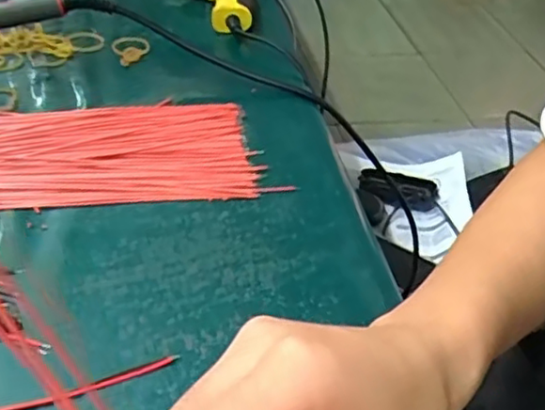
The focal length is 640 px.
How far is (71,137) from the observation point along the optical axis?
42.1 cm

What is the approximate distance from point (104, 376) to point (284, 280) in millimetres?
104

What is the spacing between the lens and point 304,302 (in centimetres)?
33.5

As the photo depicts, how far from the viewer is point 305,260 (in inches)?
14.06

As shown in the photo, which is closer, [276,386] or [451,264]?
[276,386]

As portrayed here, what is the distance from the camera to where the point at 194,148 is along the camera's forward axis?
42.7 cm

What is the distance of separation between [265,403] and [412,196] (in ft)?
2.611

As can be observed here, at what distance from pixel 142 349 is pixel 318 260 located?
0.108 meters

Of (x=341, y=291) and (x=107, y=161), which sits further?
(x=107, y=161)

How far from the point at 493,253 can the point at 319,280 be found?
92mm

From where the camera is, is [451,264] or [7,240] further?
[7,240]

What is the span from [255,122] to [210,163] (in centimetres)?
5.8

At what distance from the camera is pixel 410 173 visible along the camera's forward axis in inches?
39.78

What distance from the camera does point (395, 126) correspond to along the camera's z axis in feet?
6.687

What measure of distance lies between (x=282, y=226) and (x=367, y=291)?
68mm

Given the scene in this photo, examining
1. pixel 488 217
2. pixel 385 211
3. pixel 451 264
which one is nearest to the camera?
pixel 451 264

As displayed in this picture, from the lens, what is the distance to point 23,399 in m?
0.284

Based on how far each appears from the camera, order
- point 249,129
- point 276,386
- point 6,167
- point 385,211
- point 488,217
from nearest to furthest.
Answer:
1. point 276,386
2. point 488,217
3. point 6,167
4. point 249,129
5. point 385,211

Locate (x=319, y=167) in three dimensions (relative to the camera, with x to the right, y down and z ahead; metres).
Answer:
(0.030, -0.024, 0.419)

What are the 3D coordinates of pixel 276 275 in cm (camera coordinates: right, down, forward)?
(0.2, 3.8, 35.0)

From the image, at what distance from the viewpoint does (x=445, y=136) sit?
113.4 centimetres

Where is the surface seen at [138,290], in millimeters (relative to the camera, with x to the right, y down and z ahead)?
(-70, 44, 338)

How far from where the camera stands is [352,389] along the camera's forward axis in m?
0.193
